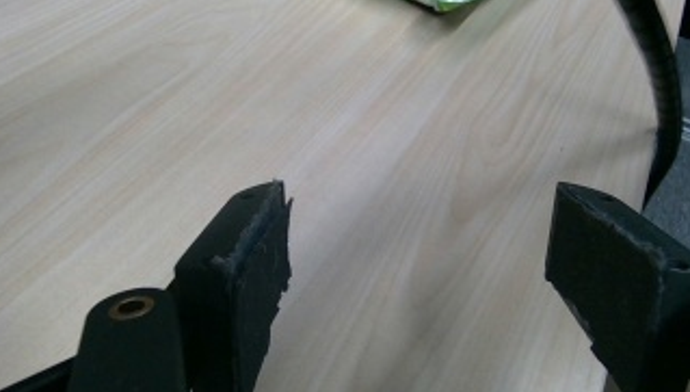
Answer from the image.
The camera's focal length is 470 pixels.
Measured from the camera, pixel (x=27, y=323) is 16.6 centimetres away.
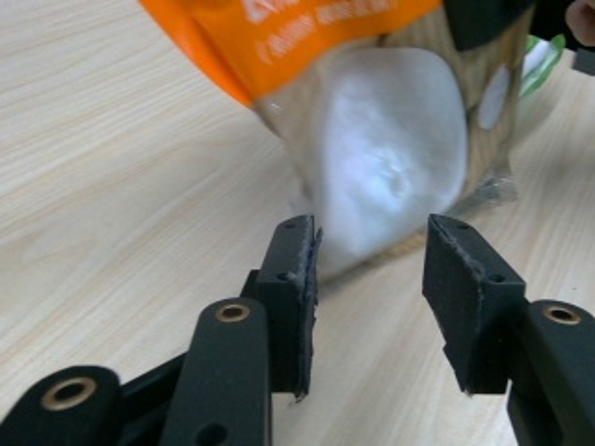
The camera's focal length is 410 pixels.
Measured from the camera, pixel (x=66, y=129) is 23.9 centimetres away.
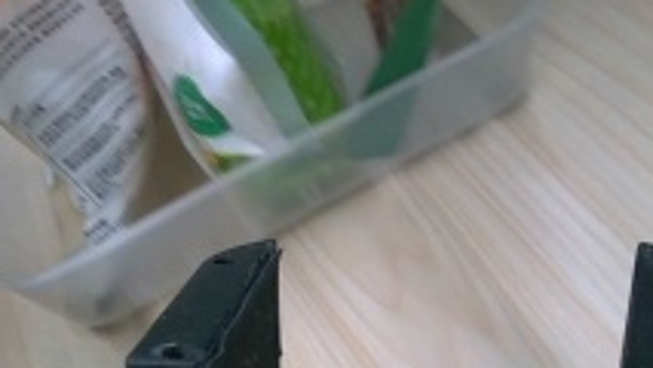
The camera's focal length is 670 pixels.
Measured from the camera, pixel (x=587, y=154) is 25.8 centimetres away.
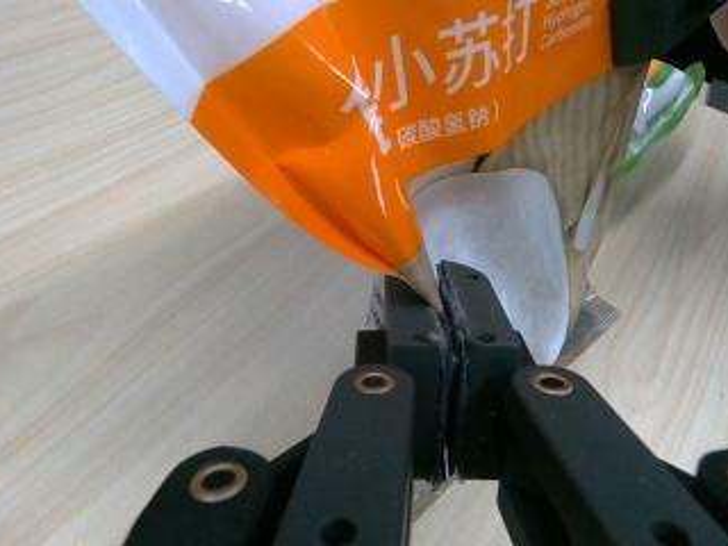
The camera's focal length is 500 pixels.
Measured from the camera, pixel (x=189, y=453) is 14.8 centimetres away.
